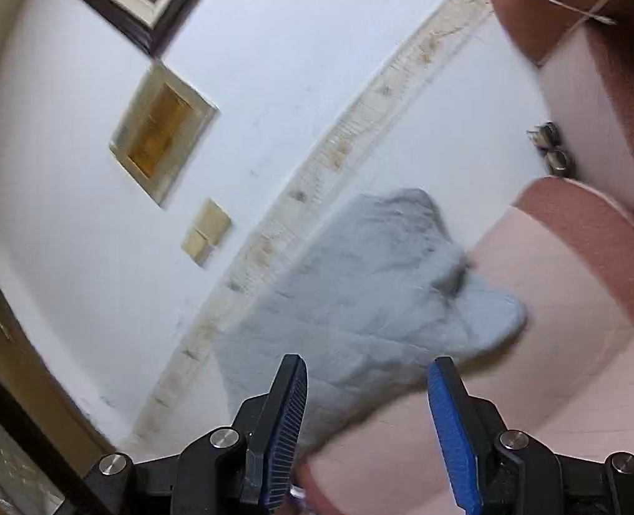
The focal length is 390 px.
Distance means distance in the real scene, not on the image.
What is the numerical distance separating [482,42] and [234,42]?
0.60 m

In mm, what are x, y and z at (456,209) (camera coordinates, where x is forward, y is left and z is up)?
(783, -299, 104)

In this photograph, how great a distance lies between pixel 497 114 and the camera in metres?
0.71

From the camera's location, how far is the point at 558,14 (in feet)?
1.29

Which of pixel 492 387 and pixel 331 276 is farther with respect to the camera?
pixel 331 276

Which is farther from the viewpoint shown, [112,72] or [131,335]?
[131,335]

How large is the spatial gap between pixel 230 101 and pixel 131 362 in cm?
98.3

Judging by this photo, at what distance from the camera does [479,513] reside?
0.06m

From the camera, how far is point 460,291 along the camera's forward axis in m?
0.56

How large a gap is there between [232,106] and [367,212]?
1.527 ft

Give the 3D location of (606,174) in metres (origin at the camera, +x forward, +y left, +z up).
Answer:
(0.481, -0.464, 0.139)

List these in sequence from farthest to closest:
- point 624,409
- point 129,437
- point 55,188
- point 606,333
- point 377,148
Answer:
1. point 129,437
2. point 55,188
3. point 377,148
4. point 606,333
5. point 624,409

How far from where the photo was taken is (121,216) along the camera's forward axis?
110.9 centimetres

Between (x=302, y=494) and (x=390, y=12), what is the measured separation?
1119 millimetres

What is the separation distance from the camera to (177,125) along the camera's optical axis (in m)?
0.96

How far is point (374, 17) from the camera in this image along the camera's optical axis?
2.418 ft

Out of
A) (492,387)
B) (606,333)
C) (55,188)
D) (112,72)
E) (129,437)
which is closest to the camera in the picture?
(606,333)

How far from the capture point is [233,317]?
3.471ft

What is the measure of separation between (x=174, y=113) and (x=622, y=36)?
1.03 meters

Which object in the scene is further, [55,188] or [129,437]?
[129,437]

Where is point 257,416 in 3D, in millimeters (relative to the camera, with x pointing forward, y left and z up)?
(90, 16, -40)

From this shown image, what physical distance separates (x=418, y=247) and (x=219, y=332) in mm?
683

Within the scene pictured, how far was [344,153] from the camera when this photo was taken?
0.84 meters
